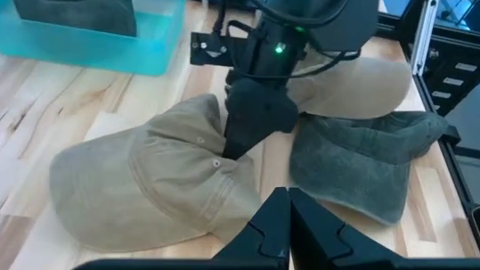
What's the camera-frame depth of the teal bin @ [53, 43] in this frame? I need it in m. The depth is 0.382 meters.
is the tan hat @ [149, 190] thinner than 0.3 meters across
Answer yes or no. yes
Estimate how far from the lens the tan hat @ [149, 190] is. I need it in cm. The tan hat @ [149, 190] sits about 27.8 centimeters away.
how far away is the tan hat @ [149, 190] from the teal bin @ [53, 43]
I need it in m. Best guess: 0.271 meters.
